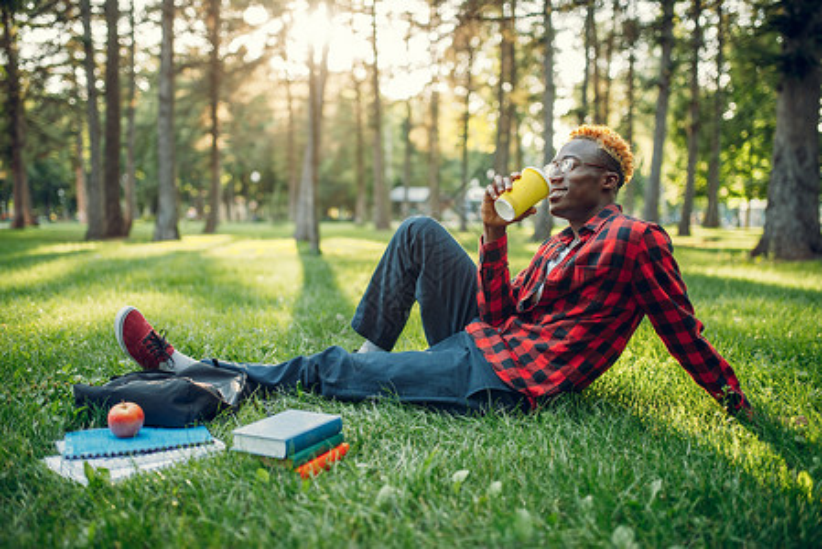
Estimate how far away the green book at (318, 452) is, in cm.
214.9
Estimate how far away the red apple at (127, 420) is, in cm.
238.7
